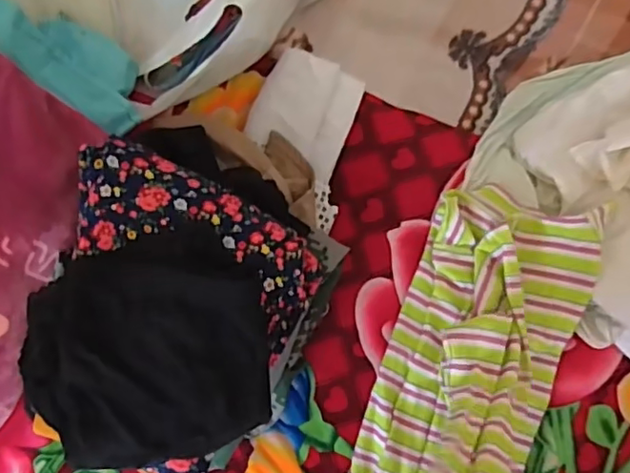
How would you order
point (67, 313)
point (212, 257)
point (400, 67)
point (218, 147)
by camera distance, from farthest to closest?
point (400, 67) > point (218, 147) > point (212, 257) > point (67, 313)

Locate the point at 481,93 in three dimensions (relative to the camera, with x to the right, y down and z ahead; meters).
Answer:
(0.189, -0.163, 0.753)

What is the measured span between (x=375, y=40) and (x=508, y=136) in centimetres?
19.5

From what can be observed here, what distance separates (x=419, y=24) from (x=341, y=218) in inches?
10.46

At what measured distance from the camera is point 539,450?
632mm

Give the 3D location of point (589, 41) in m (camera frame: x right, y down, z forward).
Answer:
(0.306, -0.217, 0.757)

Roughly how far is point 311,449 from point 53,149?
15.81 inches

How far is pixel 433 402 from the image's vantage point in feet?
2.025

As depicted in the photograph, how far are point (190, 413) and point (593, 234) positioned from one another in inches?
16.92

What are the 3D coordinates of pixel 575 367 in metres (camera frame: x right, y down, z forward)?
(0.267, 0.142, 0.649)

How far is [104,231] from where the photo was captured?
46.6cm

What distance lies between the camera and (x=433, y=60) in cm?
75.6

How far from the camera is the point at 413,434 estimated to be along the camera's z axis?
0.607 meters

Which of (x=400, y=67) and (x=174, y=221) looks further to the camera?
(x=400, y=67)

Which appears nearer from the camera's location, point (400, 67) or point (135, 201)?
point (135, 201)

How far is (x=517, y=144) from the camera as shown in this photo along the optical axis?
0.703 m

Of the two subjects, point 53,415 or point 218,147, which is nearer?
point 53,415

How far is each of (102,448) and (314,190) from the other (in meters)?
0.341

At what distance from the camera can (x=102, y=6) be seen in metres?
0.591

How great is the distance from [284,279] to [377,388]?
20.2 centimetres

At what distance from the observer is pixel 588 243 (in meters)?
0.628

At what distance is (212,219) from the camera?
0.477 metres

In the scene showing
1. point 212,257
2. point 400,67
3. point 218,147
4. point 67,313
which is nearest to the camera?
point 67,313
